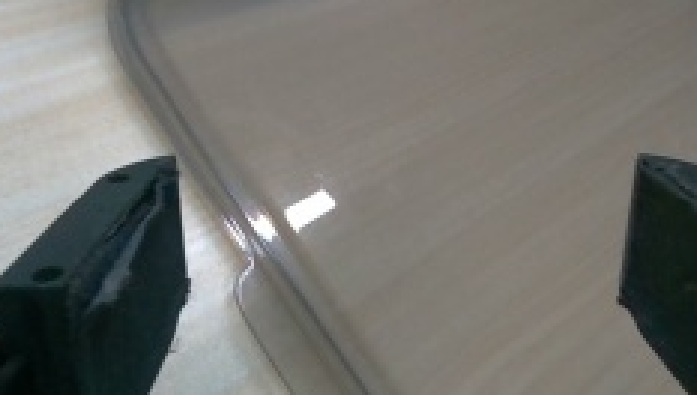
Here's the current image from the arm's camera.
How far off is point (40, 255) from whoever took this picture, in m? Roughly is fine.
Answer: about 0.07 metres
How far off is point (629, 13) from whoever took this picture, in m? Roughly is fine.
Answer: about 0.26 metres
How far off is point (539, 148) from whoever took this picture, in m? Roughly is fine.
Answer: about 0.20 metres
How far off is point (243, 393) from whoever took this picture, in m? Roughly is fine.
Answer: about 0.14 metres
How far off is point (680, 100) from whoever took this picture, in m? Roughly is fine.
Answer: about 0.24 metres
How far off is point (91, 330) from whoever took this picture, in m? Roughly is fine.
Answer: about 0.07 metres
